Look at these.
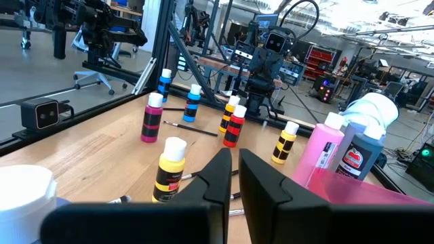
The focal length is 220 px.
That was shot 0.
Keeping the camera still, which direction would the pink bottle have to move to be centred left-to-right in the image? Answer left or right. Left.
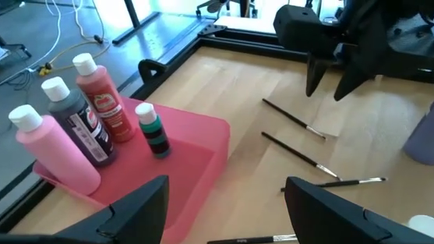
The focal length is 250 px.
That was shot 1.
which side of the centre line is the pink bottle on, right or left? Left.
